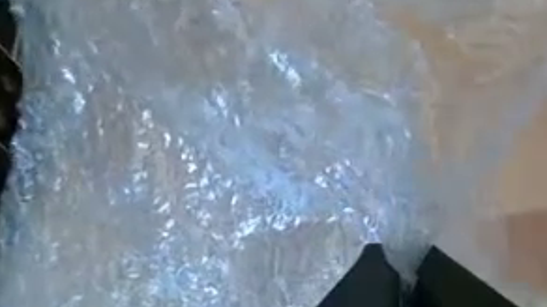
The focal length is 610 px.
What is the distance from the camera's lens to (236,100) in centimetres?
24.6

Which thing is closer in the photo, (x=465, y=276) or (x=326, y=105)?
(x=465, y=276)

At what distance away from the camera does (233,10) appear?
0.27 m

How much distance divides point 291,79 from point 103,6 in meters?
0.09

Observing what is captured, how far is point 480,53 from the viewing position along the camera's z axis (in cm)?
25.3

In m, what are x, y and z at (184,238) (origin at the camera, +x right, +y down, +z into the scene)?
(-0.033, 0.032, 0.235)

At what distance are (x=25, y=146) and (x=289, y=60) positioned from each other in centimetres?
11.3

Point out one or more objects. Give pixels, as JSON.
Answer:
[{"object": "bubble wrap", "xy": [398, 246]}]

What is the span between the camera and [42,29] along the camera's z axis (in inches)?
10.96

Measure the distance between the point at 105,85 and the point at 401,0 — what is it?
0.13 metres

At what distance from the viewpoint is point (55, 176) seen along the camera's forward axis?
253 mm

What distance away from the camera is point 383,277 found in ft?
0.28

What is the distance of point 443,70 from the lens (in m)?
0.25

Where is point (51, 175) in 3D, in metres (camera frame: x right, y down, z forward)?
(-0.087, 0.009, 0.253)

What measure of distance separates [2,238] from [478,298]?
8.45 inches

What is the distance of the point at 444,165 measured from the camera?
23.0 centimetres

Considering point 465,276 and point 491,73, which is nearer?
point 465,276

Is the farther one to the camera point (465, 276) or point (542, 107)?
point (542, 107)
